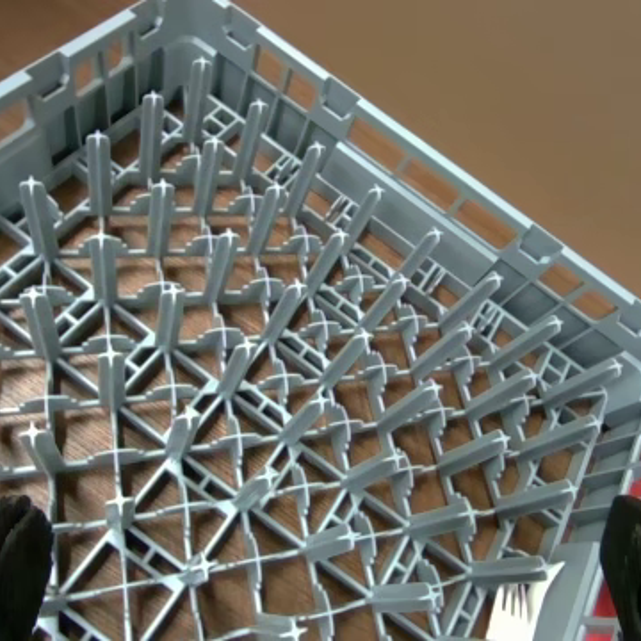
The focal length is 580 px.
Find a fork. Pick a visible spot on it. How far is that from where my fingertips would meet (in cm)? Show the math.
Where the fingertips would meet: at (320, 525), depth ≈ 9.5 cm
Fork: at (517, 602), depth ≈ 38.5 cm
Ahead = object depth - fingertip depth = 38.5 - 9.5 = 29.0 cm
Right of the fingertips ≈ 12.9 cm
Down from the fingertips ≈ 15.5 cm
Straight-line distance = √(ahead² + right² + down²) = √(29.0² + 12.9² + 15.5²) = 35.3 cm
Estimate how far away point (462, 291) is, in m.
0.502
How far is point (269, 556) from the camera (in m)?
0.362
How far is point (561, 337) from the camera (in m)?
0.491
